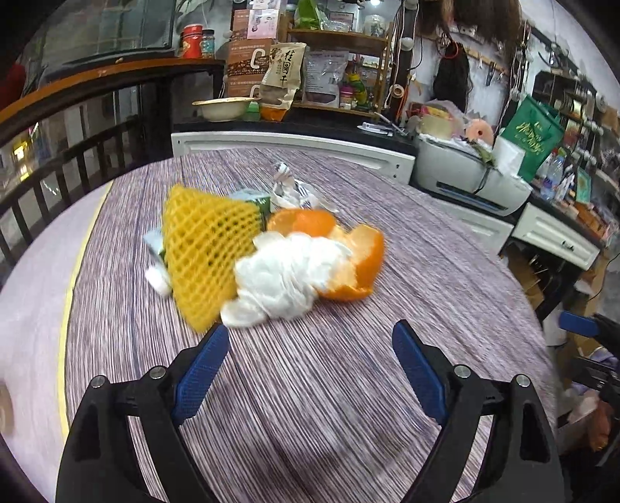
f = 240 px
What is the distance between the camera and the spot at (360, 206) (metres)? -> 0.319 m
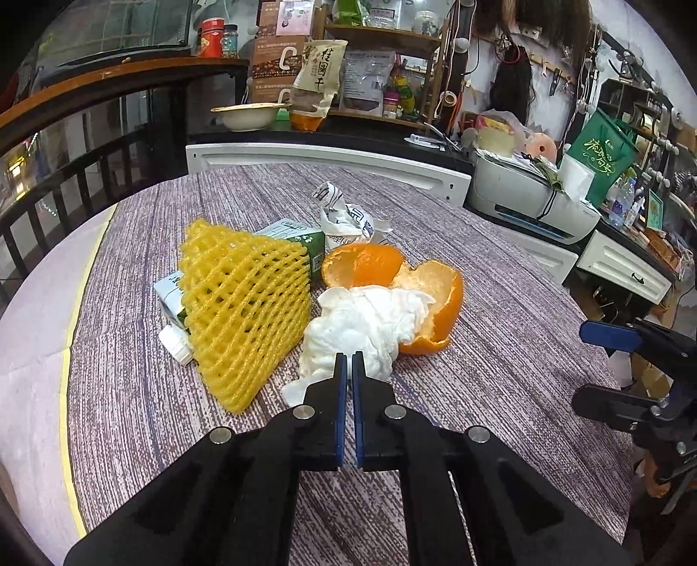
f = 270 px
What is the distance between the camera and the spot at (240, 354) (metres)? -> 0.124 m
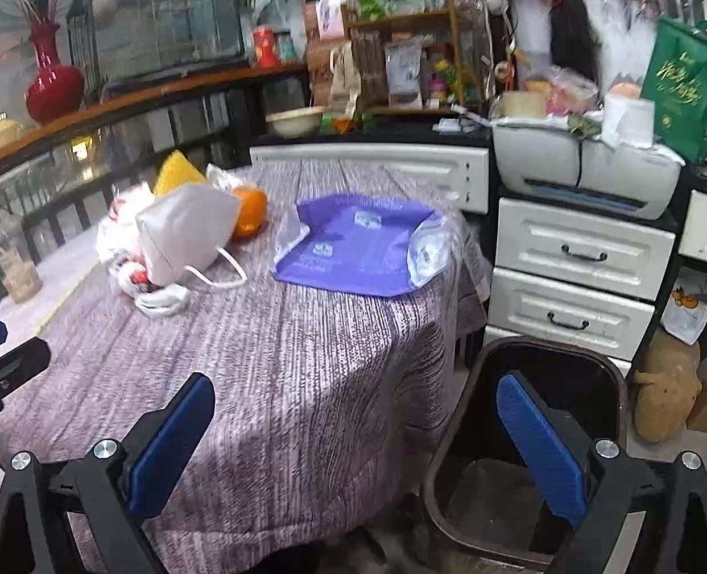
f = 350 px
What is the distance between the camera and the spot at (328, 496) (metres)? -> 0.221 m
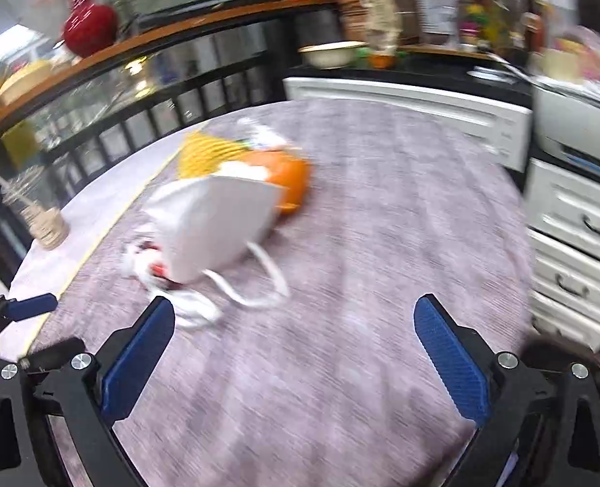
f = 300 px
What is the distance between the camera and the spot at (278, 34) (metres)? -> 1.238 m
